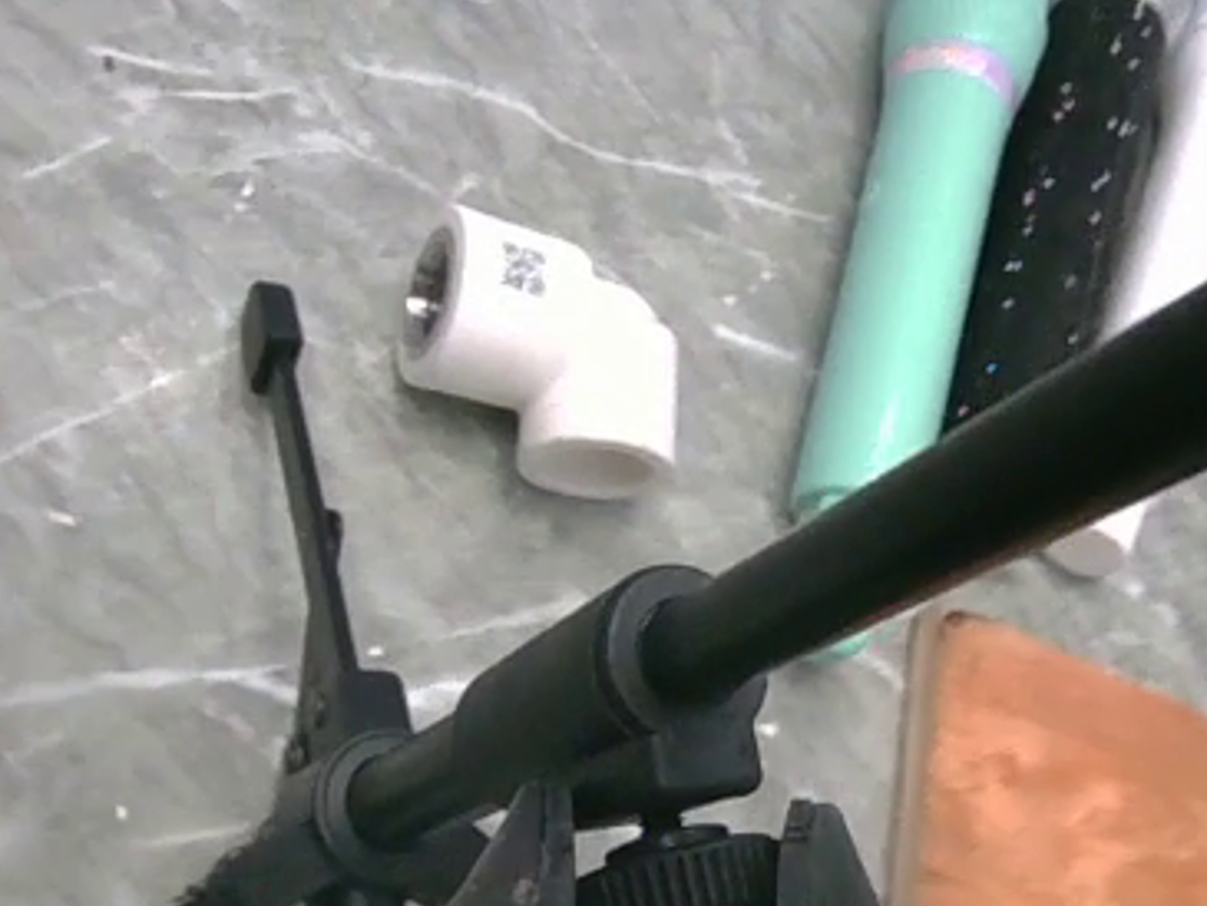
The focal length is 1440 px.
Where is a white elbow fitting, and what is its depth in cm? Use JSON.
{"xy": [530, 338], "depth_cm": 29.0}
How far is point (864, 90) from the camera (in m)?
0.414
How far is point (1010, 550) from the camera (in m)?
0.104
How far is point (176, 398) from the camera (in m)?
0.279
